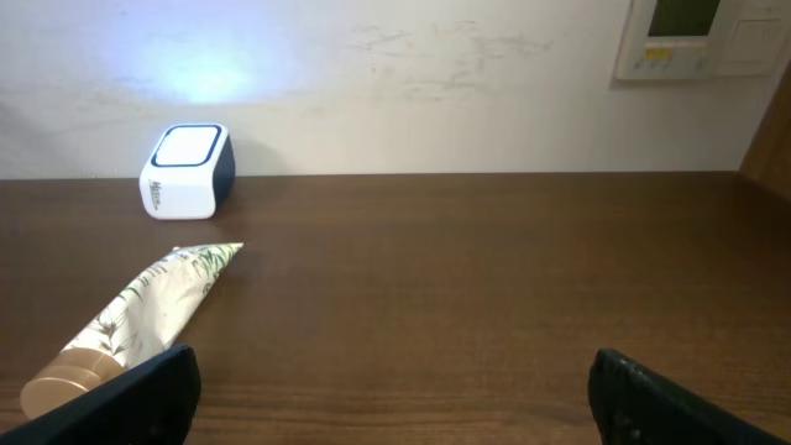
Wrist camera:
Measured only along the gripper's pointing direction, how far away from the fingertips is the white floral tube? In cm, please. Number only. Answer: 15
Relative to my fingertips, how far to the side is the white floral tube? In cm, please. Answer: left: 18
